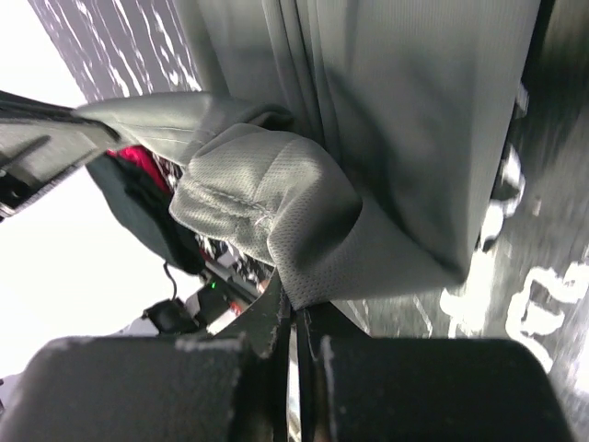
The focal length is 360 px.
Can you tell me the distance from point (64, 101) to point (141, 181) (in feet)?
0.890

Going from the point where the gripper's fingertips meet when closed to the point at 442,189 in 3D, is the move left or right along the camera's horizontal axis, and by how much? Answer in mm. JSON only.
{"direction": "right", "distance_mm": 73}

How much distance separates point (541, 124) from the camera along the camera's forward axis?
0.423ft

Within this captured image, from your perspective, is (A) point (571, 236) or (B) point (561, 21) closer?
(B) point (561, 21)

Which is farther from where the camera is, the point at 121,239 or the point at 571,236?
the point at 121,239

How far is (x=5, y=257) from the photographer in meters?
0.666

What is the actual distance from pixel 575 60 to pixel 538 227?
0.068 m

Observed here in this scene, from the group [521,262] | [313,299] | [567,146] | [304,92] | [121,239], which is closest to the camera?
[313,299]

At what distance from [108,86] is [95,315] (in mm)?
562

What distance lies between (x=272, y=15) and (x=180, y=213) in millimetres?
119

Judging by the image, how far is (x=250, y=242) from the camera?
0.151 meters

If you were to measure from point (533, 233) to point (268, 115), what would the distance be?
0.135 metres

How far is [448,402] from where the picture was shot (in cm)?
3.0

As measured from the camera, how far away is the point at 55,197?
0.687m

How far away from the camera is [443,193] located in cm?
18.0

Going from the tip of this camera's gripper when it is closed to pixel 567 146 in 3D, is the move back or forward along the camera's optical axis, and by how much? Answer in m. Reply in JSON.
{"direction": "back", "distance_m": 0.022}

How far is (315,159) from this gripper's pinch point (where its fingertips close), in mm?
46

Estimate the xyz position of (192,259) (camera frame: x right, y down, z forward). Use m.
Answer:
(-0.183, 0.059, 0.624)

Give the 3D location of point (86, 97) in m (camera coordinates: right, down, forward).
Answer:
(-0.366, -0.221, 0.616)

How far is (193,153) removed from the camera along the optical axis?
0.567 feet

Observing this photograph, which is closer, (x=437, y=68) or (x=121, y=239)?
(x=437, y=68)

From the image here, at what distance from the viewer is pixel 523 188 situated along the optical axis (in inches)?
5.81

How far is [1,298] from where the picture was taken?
685mm

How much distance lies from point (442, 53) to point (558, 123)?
0.162 feet

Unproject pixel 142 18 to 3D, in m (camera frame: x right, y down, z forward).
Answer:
(-0.133, -0.176, 0.304)

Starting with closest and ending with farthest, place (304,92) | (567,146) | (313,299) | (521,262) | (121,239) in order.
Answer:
(313,299) < (567,146) < (521,262) < (304,92) < (121,239)

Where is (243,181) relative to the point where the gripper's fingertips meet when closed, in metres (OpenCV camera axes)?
(-0.021, -0.037, 0.000)
